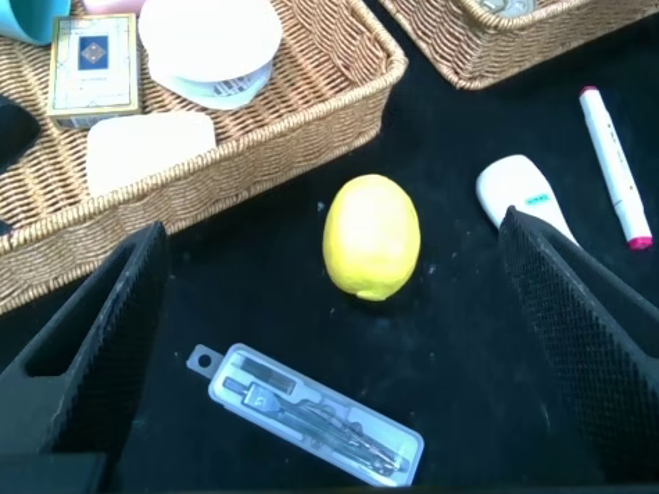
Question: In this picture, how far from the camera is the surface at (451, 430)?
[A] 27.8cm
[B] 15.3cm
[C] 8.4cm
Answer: [A] 27.8cm

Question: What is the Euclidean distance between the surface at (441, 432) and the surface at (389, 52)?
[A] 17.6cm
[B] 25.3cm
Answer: [B] 25.3cm

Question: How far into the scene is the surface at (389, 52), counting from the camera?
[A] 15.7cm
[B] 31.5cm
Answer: [B] 31.5cm

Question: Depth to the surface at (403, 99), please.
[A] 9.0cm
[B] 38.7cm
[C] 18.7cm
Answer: [B] 38.7cm

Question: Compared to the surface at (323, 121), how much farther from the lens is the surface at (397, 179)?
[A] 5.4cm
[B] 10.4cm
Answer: [A] 5.4cm

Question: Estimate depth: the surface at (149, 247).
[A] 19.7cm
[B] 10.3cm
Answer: [B] 10.3cm

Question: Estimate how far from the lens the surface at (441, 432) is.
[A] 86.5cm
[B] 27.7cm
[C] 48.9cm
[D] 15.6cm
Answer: [B] 27.7cm

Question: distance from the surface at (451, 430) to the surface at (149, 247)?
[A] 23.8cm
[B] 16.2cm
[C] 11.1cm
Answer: [A] 23.8cm

